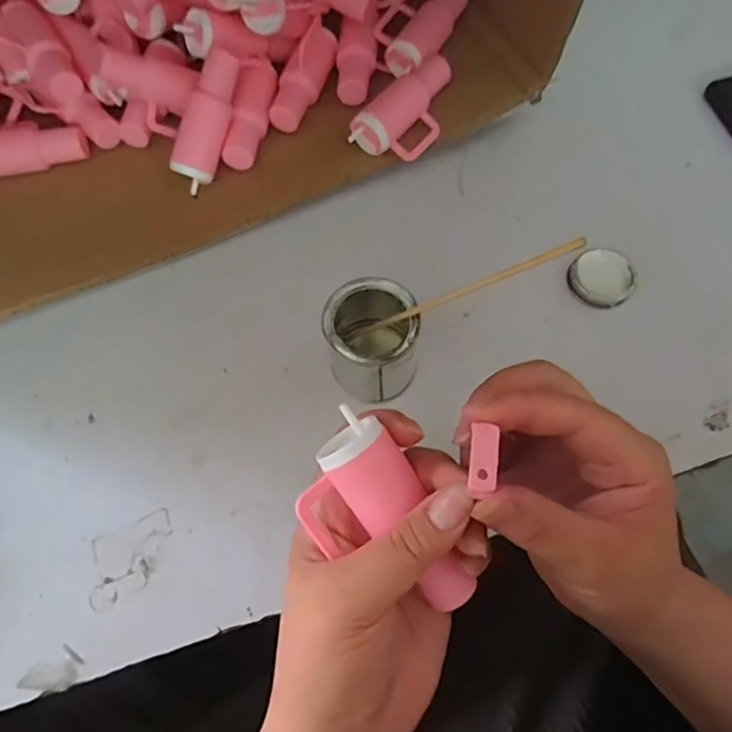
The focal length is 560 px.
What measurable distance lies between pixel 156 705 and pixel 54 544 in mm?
199

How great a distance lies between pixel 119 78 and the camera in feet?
1.185

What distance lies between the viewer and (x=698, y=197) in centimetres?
40.5

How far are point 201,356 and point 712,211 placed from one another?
0.373 m

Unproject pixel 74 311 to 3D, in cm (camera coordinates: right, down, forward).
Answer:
(-19.2, -3.6, 36.6)

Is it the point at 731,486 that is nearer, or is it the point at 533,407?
the point at 533,407

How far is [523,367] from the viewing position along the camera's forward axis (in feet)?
0.740

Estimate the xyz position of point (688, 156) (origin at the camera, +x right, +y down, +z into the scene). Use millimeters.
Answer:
(234, -151, 402)

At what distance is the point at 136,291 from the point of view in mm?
373

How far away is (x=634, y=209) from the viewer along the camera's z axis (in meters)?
0.446

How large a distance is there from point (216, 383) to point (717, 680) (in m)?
0.296

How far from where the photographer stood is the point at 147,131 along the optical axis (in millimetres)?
393

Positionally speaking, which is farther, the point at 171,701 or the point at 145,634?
the point at 171,701

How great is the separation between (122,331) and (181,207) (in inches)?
3.76

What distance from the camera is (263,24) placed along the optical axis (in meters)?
0.368

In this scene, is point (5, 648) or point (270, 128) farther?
point (270, 128)

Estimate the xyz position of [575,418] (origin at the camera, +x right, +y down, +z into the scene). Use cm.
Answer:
(7.7, 1.9, 20.3)

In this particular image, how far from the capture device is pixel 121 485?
32.5 centimetres

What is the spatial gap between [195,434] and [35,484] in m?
0.095

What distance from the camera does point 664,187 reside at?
423 mm

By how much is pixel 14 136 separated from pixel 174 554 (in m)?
0.308

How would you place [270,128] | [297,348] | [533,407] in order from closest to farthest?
[533,407] < [297,348] < [270,128]

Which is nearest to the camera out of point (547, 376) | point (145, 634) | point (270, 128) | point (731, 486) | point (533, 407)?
point (533, 407)
